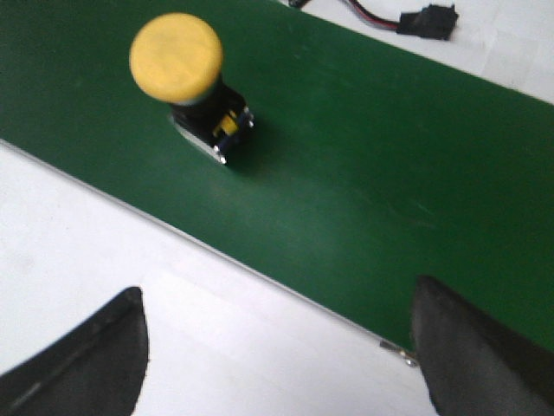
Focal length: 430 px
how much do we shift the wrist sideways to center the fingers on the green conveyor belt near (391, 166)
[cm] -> Just about 5.9 centimetres to the right.
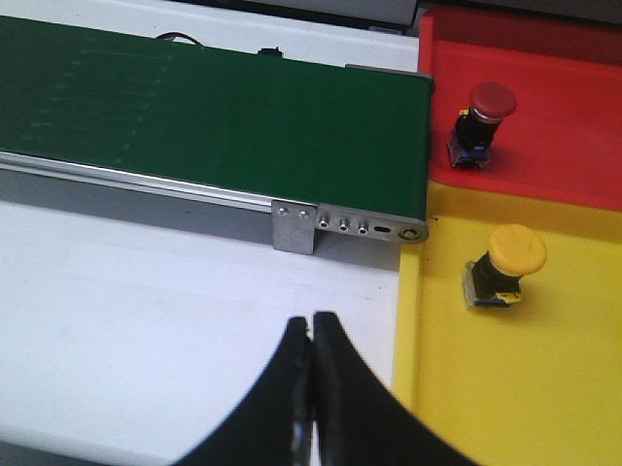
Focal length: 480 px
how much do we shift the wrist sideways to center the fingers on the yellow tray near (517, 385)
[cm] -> Just about 14.5 centimetres to the right.
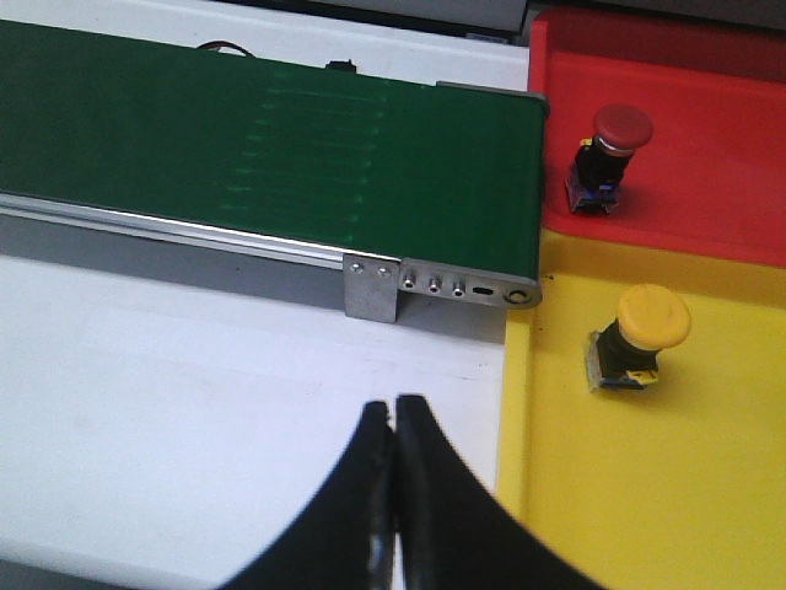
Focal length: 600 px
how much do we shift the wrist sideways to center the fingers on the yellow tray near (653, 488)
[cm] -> Just about 14.5 centimetres to the right.
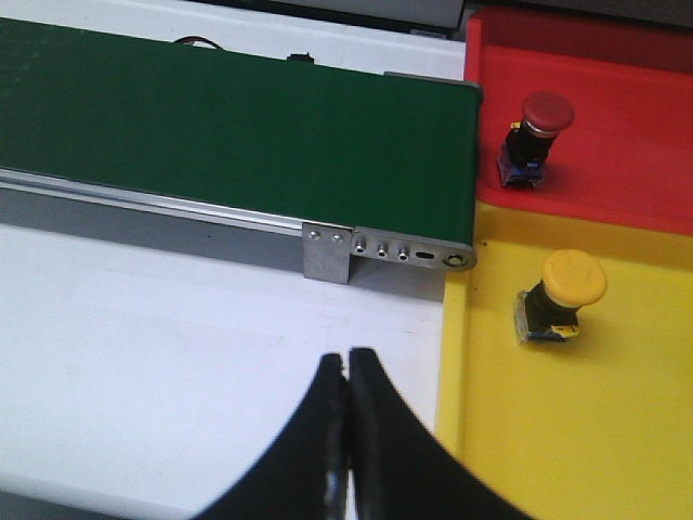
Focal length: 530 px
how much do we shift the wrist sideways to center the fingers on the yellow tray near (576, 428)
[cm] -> Just about 14.6 centimetres to the right.
